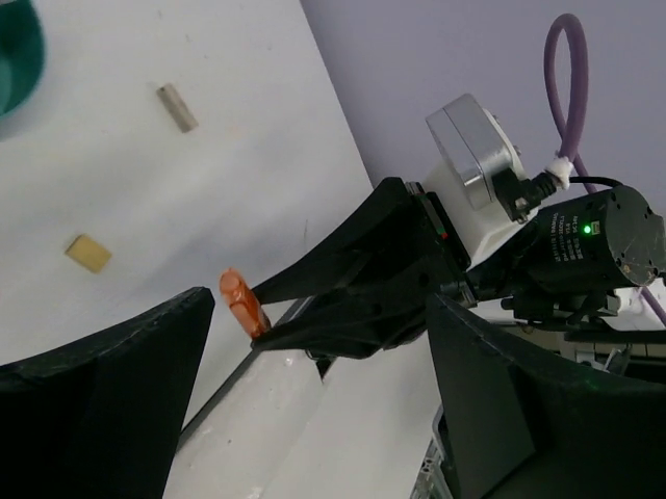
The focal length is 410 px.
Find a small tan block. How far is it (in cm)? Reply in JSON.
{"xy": [86, 252], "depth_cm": 37.5}
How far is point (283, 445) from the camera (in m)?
0.559
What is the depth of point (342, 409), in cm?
67.8
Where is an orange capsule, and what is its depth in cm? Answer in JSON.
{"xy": [239, 296], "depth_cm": 21.5}
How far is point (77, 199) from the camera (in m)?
0.381
